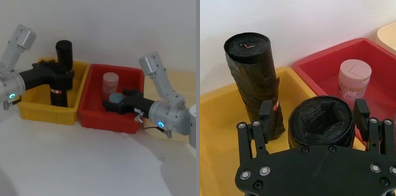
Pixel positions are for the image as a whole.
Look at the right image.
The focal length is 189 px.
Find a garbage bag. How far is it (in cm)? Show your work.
Position in the image: (321, 123)
Edges: (288, 122), (353, 120)
Apparent size = √((353 − 288)² + (122 − 120)²) = 65 px
Physical size ≈ 4.5 cm
Depth = focal length × physical size / apparent size = 189 × 4.5 / 65 = 13.1 cm
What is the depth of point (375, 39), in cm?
44.8
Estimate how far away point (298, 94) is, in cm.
30.8
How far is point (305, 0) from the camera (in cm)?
27.6
